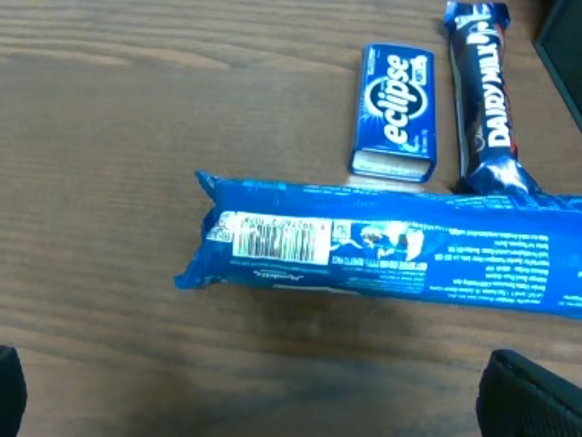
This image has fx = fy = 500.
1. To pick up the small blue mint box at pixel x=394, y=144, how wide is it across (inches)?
Approx. 1.5 inches
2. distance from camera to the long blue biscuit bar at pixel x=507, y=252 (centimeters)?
Approx. 18.3 centimeters
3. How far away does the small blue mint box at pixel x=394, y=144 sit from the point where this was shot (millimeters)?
Approx. 234 millimeters
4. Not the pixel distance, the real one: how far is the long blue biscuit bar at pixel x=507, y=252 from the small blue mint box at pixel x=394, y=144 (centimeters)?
Approx. 7.3 centimeters
